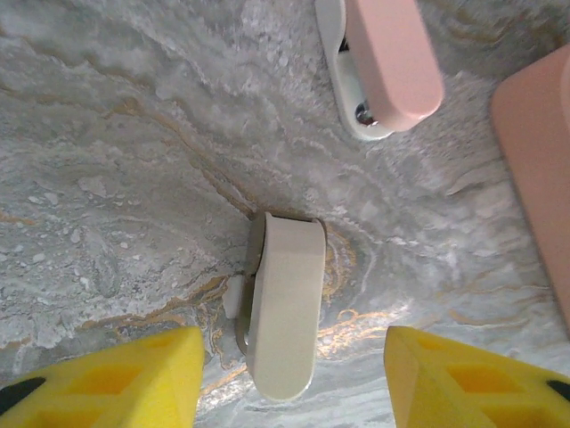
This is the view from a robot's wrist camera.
From the fingertips, how far forward (along the gripper axis) is the stapler at pixel x=378, y=53? Roughly is fine.
Around 6 centimeters to go.

In this wrist-cam shot, is the white fleck at pixel x=50, y=196 on the left or the right side of the fingers?
For the white fleck at pixel x=50, y=196, it's left.

up or down in the cam view to aim at the white fleck at pixel x=50, y=196
Camera frame says up.

You're looking through the wrist camera. How would you move to aim straight at the stapler at pixel x=378, y=53? Roughly is fine.
3 centimeters to the right and 7 centimeters up to line up with the stapler at pixel x=378, y=53.

Give me the depth of the white fleck at pixel x=50, y=196. Roughly is fine.
Somewhere near 13 centimeters.

